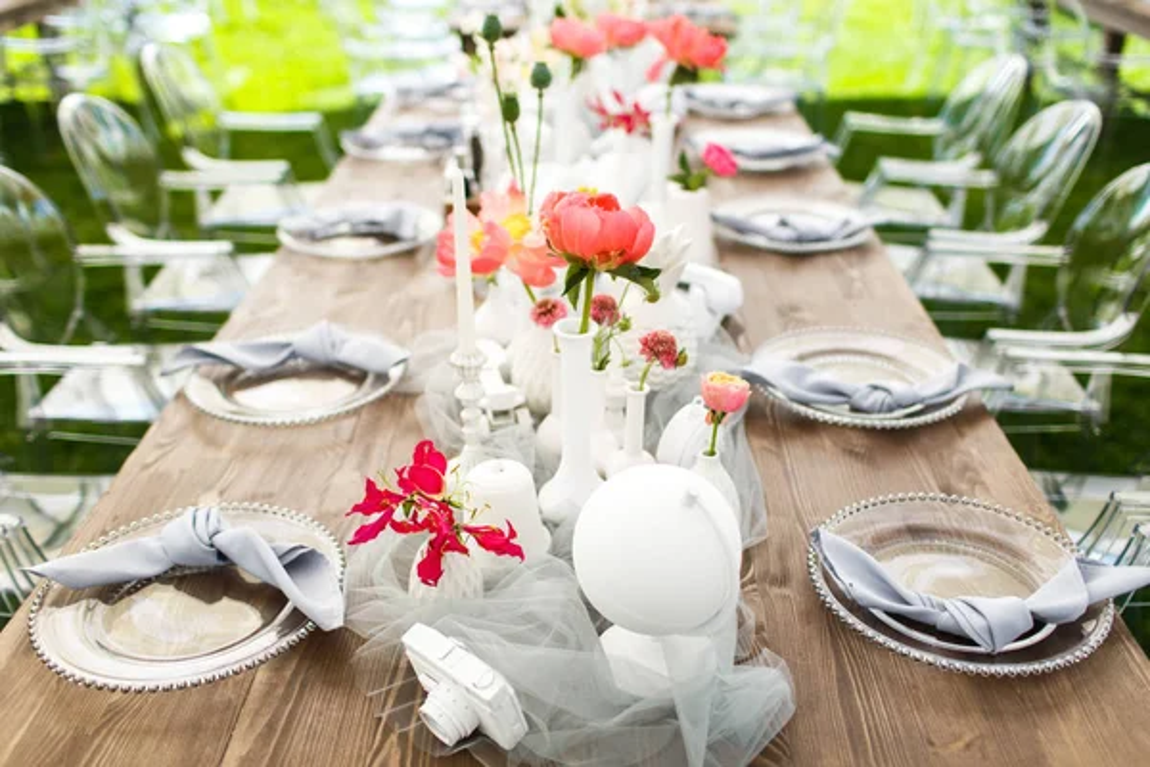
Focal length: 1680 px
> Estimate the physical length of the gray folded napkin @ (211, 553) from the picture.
35 centimeters end to end.
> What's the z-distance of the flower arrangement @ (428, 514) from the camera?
It's about 177 centimeters away.
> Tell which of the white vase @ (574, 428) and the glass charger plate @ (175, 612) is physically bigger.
The glass charger plate is bigger.
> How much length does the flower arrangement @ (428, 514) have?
It's about 18 centimeters long.
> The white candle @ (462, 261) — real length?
I'd say 21 centimeters.
